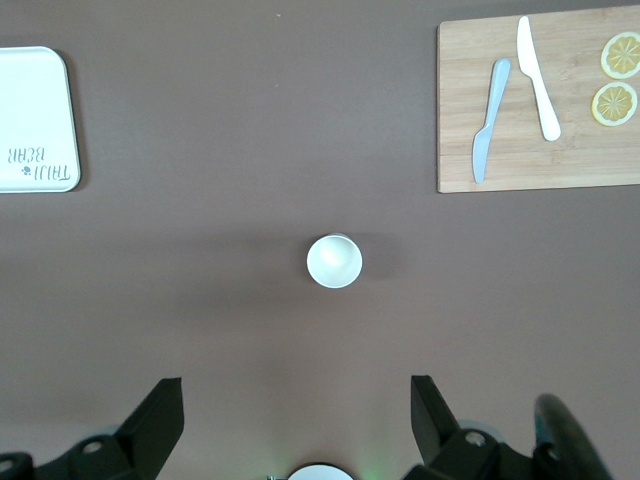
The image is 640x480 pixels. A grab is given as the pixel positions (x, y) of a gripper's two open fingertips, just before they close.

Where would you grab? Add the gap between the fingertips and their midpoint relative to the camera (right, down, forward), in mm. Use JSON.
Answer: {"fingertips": [[304, 251], [365, 262]], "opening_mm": 90, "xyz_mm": [18, 23, 571]}

